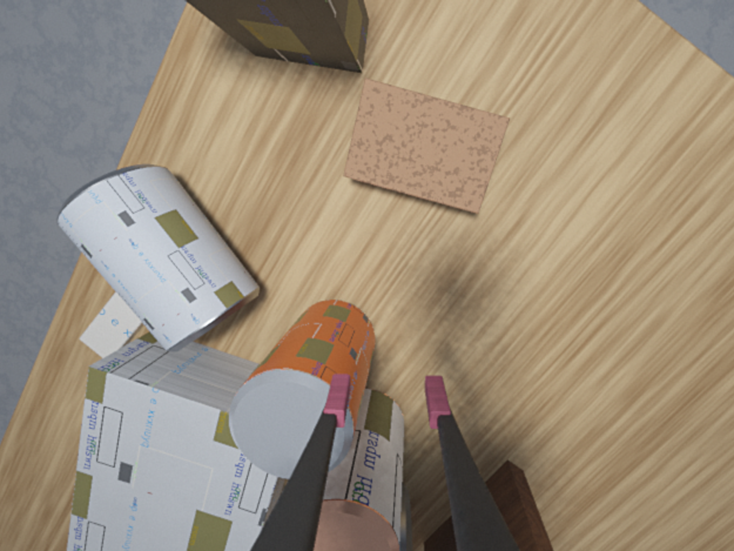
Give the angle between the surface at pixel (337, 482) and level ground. Approximately 90 deg.
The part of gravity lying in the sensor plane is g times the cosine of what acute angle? Approximately 74 deg.
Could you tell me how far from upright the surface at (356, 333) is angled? Approximately 0 deg.
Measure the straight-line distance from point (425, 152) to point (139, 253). Approximately 18.5 cm.
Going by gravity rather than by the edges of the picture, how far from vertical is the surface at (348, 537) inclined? Approximately 90 deg.
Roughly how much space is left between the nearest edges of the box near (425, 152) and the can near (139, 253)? Approximately 9.7 cm.
